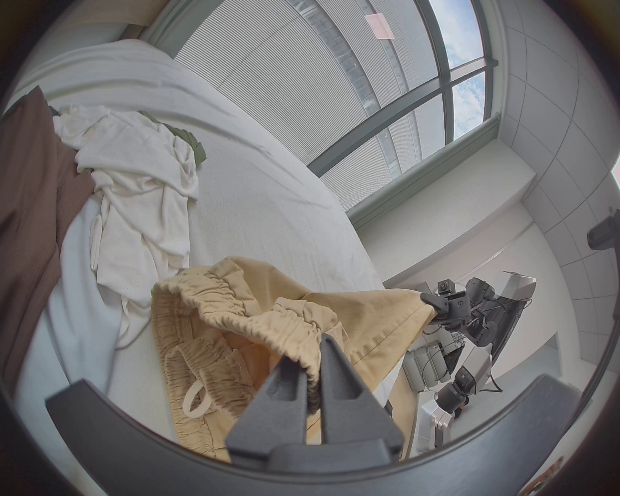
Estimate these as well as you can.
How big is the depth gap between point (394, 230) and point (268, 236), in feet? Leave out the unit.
5.4
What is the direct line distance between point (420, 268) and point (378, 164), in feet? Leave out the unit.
5.1
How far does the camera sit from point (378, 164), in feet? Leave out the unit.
5.0
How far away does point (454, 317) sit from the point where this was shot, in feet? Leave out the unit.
0.7
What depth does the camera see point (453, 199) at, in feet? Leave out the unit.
5.3
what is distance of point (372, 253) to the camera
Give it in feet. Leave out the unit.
6.8
